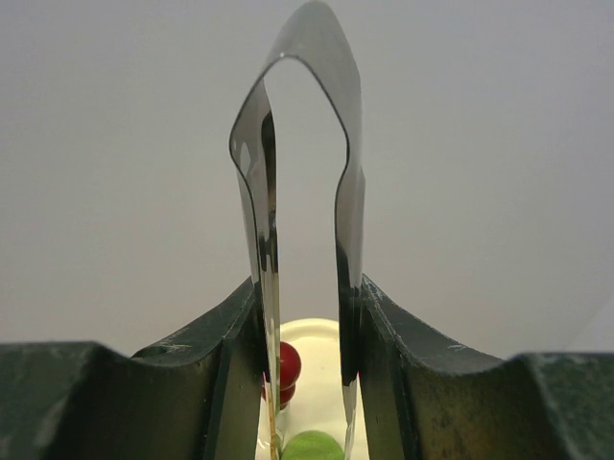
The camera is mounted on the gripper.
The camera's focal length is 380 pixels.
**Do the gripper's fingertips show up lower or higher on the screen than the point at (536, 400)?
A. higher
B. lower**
A. higher

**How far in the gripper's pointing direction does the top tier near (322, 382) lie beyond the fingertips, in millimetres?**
20 mm

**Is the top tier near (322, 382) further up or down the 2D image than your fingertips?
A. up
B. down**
B. down

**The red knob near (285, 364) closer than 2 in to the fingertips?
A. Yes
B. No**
B. No

